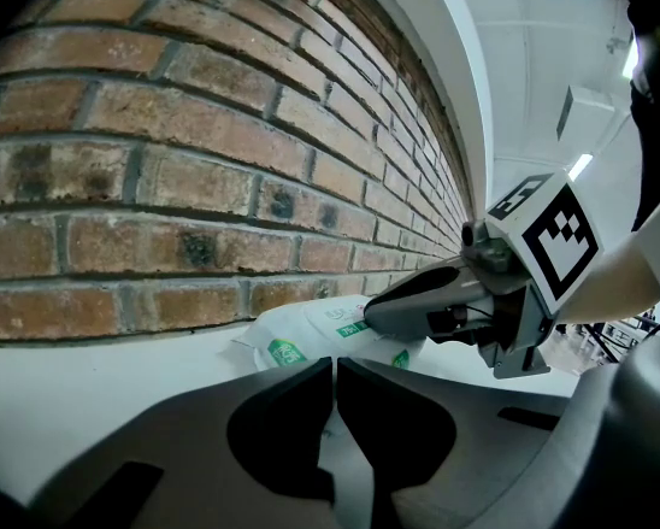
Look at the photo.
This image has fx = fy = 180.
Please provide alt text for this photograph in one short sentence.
A wide-angle view shows grippers around a white plastic package on a white surface beside a brick wall.
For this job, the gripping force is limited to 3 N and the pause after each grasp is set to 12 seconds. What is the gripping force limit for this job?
3 N
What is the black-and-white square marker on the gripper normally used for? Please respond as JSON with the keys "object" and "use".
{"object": "black-and-white square marker", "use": "allowing a camera to identify and track the position and orientation of the item it is attached to"}
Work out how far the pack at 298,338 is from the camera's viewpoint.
It's 13.6 cm away.
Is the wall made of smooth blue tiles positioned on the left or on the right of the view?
The wall on the left is made of reddish-brown bricks, not smooth blue tiles.
